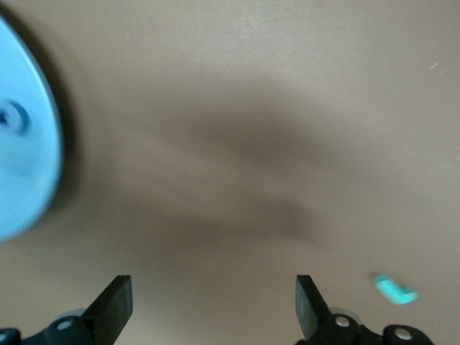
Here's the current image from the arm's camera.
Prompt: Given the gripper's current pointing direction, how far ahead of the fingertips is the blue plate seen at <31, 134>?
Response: Roughly 4.8 centimeters.

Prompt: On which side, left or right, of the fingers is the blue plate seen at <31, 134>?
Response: Left.

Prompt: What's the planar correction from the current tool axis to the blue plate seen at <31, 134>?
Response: Left by 13.9 centimeters and up by 8.9 centimeters.

